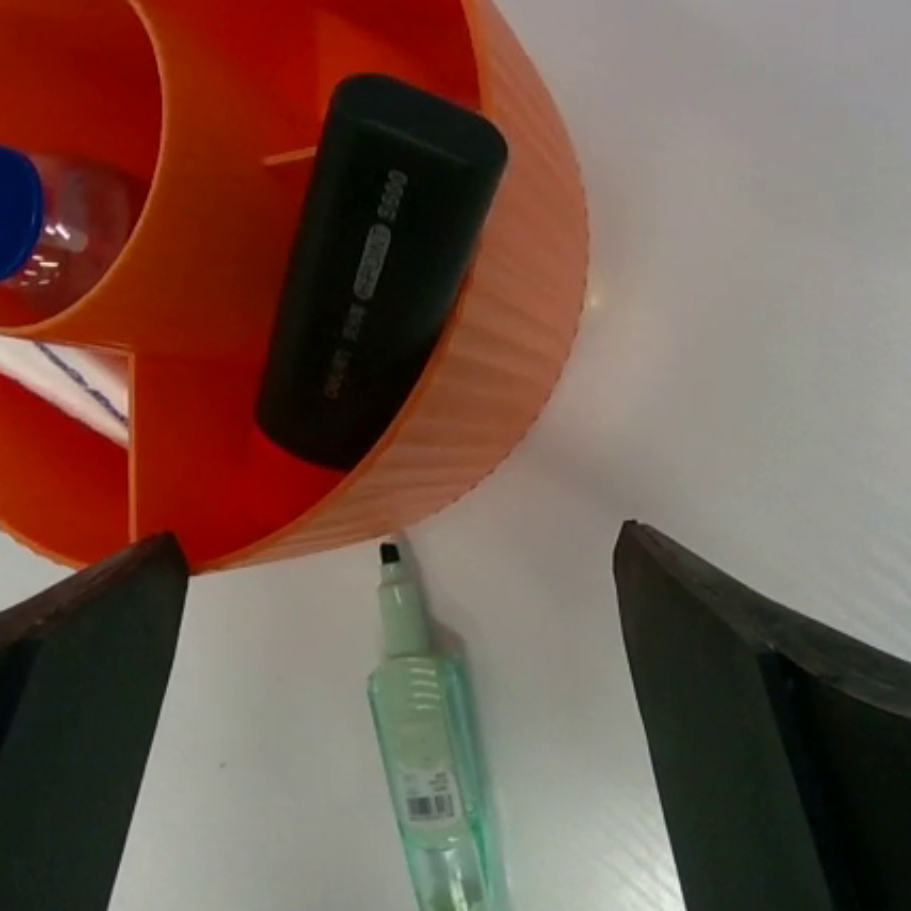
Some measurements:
**If the image were rotated a full 360 degrees, which side would the orange cup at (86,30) be on, left or right?**
left

**If I slice the image with a vertical cut through the gripper, which piece, right or left, would not contain the blue-capped bottle at (28,222)?**
right

**If a level laser beam moves upward across the image from its bottom, which of the orange cup or the blue-capped bottle at (28,222) does it cross first?**
the blue-capped bottle

**Suppose a fan blew on the orange cup from the side that faces away from the centre of the picture. Which way would it get pushed, right or left?**
right

